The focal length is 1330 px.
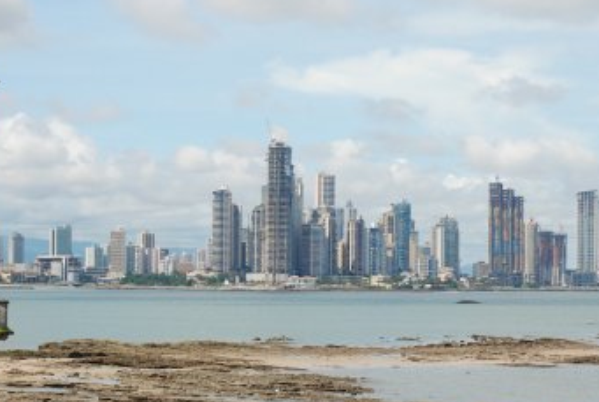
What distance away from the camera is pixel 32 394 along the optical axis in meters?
73.0

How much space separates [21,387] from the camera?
77876 mm

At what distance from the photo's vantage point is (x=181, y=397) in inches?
2940

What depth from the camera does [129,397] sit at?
7321 centimetres
